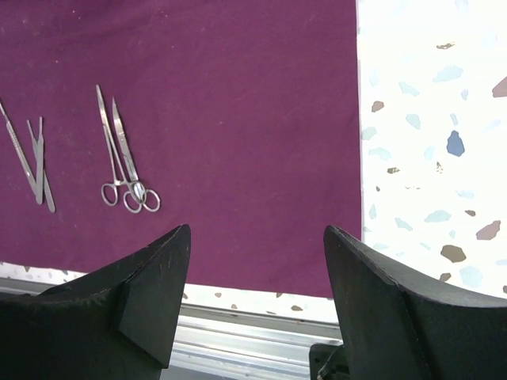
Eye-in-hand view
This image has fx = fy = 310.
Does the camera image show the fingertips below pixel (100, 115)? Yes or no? yes
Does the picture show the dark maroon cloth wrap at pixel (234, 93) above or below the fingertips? above
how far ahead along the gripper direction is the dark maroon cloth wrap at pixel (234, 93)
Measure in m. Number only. 0.180
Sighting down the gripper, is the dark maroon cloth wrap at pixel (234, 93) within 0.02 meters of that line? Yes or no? no
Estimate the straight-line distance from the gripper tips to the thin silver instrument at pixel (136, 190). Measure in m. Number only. 0.262
